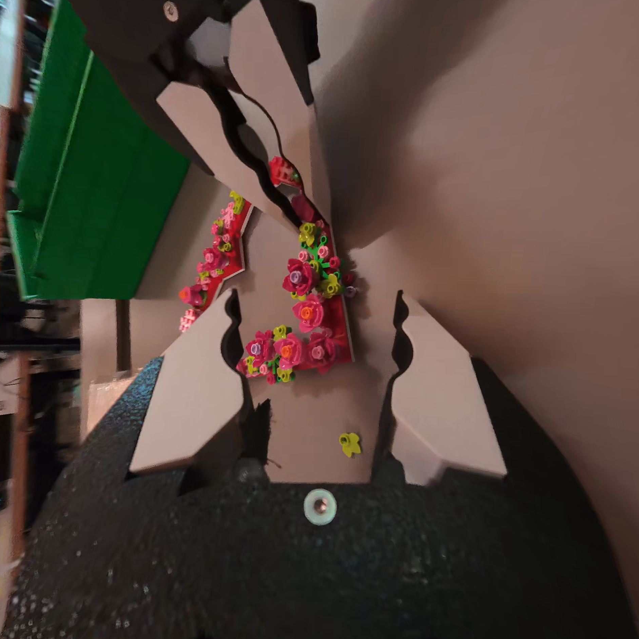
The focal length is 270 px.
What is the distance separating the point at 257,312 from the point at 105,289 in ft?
0.773

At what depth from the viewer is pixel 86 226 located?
0.278 meters

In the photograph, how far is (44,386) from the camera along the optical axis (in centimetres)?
123.0

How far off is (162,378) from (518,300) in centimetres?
15.5

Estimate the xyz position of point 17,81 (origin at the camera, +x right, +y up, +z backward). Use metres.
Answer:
(-1.550, 1.222, -1.374)

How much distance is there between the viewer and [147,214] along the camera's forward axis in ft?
1.025

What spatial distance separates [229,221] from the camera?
23.8 cm

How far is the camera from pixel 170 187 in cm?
31.0

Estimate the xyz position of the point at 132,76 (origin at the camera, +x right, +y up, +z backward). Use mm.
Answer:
(-90, 117, -129)

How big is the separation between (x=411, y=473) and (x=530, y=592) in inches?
1.20

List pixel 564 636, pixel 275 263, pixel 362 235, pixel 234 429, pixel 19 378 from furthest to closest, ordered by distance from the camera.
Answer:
pixel 19 378 → pixel 275 263 → pixel 362 235 → pixel 234 429 → pixel 564 636

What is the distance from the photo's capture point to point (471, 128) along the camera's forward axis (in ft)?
0.496

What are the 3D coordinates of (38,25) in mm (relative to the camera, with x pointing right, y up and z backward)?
(-1948, 2039, -1851)

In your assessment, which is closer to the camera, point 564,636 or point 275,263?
point 564,636

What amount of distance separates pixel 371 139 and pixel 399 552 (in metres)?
0.215

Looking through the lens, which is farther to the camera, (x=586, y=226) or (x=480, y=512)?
(x=586, y=226)

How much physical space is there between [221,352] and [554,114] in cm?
18.6

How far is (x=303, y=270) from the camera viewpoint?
164 millimetres

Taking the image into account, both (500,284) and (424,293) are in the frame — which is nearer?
(500,284)

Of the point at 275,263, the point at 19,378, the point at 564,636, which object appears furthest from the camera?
the point at 19,378

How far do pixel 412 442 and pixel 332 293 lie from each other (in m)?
0.108

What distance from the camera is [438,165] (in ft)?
0.522

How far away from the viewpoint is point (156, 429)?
67mm
